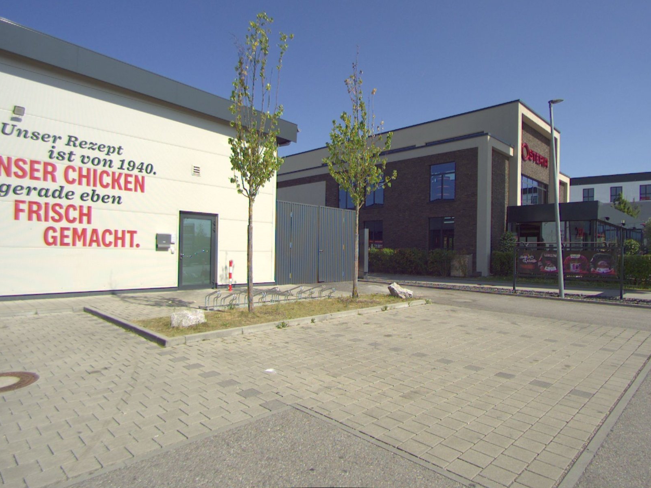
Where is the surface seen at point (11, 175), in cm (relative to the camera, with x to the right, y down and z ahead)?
(-722, -152, 933)

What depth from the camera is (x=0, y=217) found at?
9.20m

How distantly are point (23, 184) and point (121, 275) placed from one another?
3026 millimetres

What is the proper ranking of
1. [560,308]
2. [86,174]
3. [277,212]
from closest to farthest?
[560,308], [86,174], [277,212]

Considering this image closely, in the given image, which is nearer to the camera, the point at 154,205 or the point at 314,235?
the point at 154,205

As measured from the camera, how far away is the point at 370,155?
1043 cm

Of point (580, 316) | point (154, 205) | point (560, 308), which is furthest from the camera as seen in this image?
point (154, 205)

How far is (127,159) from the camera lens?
36.5ft

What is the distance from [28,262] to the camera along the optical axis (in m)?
9.57

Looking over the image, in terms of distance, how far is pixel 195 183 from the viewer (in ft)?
41.2

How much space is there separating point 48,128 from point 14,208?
2012mm

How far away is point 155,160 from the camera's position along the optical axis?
1166cm

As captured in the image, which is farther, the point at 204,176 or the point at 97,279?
the point at 204,176

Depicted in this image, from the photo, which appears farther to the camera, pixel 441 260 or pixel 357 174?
pixel 441 260

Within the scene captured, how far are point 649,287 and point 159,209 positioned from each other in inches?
668

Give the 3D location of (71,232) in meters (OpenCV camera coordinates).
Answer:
(-6.38, -0.28, 10.17)

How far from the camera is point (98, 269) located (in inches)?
418

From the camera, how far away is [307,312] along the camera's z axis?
26.3 feet

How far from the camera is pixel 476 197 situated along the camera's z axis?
20584mm

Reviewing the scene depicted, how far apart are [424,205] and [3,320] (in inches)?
768

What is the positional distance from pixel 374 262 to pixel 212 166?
13.3m

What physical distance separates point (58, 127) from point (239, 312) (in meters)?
6.81

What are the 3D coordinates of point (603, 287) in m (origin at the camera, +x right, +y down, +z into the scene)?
(10.32, 1.55, 14.71)
